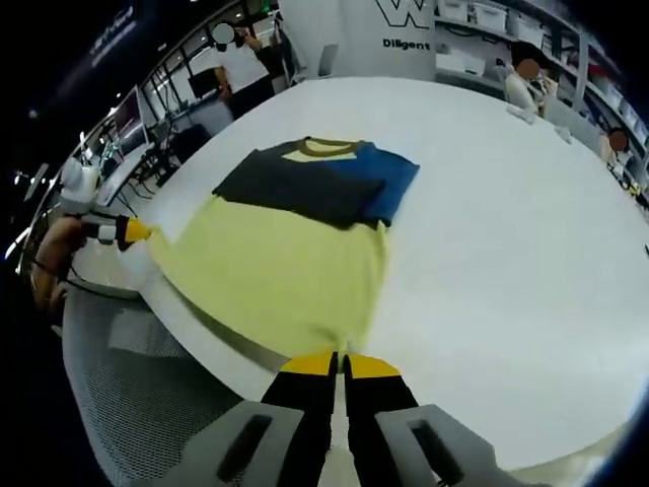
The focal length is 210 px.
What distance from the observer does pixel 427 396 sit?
0.491ft

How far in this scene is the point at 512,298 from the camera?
178 mm

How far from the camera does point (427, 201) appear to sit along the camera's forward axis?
271 mm

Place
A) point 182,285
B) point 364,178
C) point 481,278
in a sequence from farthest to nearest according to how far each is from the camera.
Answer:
point 364,178 → point 182,285 → point 481,278

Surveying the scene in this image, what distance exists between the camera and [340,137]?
1.324 feet

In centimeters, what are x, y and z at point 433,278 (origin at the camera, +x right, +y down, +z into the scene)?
(10.4, 2.6, 21.2)

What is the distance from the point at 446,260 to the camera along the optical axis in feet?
0.722

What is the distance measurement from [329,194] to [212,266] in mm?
195

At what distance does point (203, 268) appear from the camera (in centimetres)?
26.3

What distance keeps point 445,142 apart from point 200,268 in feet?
1.620

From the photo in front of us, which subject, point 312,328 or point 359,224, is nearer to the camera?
point 312,328

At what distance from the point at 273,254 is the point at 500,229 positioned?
306 mm

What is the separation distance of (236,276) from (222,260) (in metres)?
0.042

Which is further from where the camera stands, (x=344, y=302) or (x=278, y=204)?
(x=278, y=204)

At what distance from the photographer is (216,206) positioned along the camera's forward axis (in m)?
0.340

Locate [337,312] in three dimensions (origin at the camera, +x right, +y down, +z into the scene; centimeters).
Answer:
(0.1, 5.9, 20.8)

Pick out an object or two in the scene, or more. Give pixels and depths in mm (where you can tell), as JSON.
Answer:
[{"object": "grey mesh chair", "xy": [132, 405]}, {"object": "yellow hem", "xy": [304, 305], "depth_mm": 217}, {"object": "table", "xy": [497, 183], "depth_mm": 275}]

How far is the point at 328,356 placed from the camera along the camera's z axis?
3.91 inches
